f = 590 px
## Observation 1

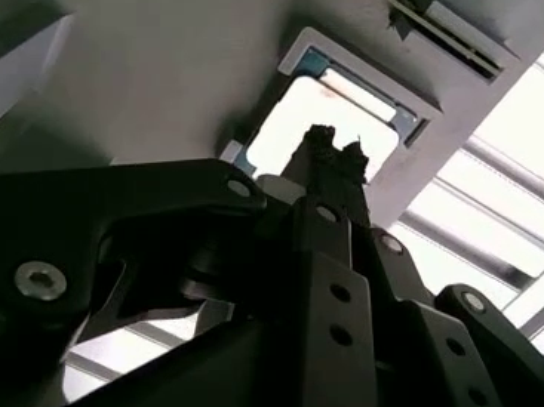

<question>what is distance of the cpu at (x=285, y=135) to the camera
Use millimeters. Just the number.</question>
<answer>205</answer>
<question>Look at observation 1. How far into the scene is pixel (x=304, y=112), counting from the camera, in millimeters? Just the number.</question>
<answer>201</answer>
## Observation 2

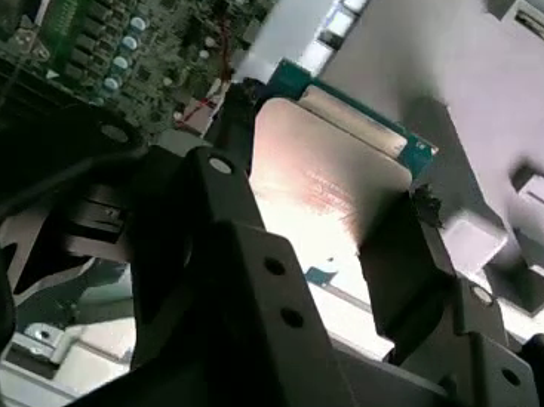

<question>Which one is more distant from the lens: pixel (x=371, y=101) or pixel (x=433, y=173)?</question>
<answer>pixel (x=371, y=101)</answer>
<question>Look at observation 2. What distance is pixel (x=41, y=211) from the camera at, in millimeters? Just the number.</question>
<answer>92</answer>
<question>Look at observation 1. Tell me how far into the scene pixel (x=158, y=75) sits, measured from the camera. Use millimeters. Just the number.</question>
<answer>212</answer>
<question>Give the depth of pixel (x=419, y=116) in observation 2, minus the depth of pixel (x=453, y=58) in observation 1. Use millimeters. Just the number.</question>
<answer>180</answer>
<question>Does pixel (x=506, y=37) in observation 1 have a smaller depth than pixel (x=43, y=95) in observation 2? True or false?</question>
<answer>True</answer>
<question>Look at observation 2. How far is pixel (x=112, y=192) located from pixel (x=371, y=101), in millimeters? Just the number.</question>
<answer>284</answer>
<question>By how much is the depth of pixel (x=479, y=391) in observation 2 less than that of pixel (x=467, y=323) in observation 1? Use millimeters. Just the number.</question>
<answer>25</answer>
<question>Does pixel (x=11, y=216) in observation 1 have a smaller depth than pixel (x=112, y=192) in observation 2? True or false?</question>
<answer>True</answer>
